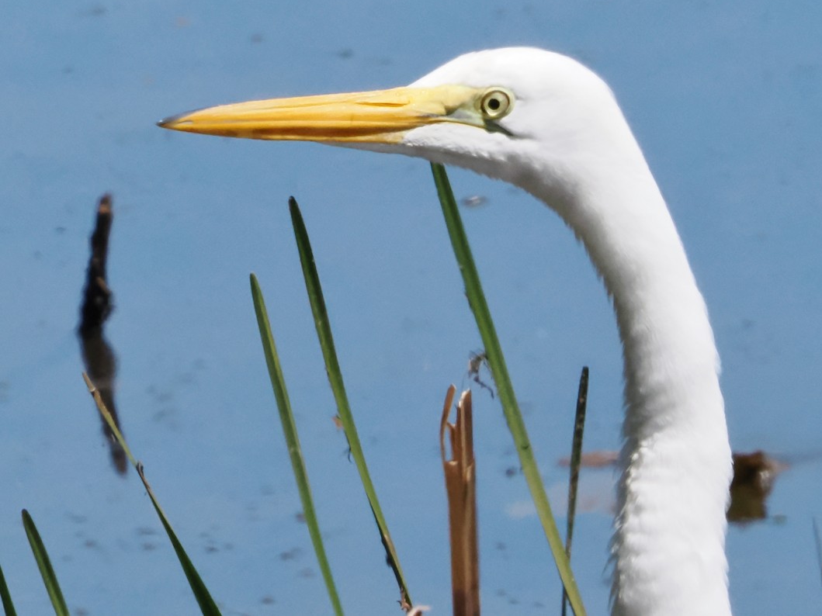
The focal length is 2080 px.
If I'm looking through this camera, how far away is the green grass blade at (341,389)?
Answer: 87 cm
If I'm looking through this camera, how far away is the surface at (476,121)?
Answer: 95 cm
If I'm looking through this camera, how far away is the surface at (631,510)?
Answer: 97 cm
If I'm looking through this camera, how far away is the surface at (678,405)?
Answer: 94 cm
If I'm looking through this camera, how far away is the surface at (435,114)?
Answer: 96 cm
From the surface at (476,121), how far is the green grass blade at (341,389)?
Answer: 15 cm
